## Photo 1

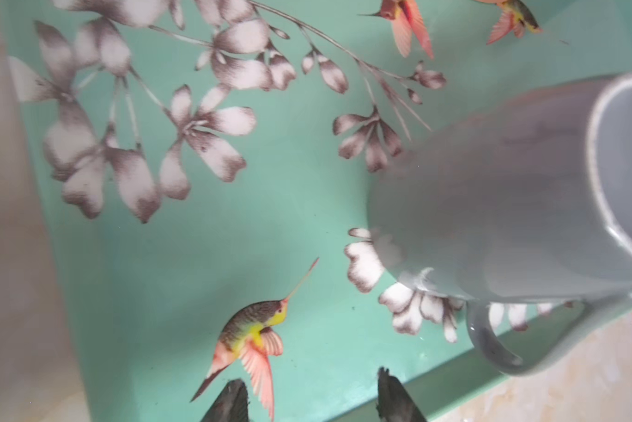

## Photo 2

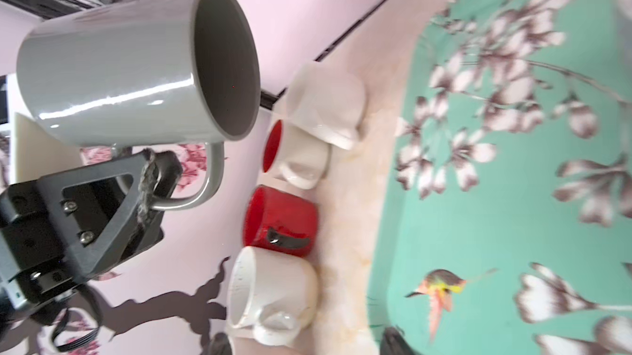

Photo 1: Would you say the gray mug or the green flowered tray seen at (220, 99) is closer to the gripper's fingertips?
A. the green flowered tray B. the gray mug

B

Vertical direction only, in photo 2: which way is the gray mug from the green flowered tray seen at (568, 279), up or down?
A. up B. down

A

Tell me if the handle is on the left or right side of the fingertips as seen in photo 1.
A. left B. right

B

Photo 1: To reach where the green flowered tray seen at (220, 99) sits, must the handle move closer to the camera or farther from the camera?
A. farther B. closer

A

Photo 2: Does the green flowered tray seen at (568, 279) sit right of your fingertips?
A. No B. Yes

B

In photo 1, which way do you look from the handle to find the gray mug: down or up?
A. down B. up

B

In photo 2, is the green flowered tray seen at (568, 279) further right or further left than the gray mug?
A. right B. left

A

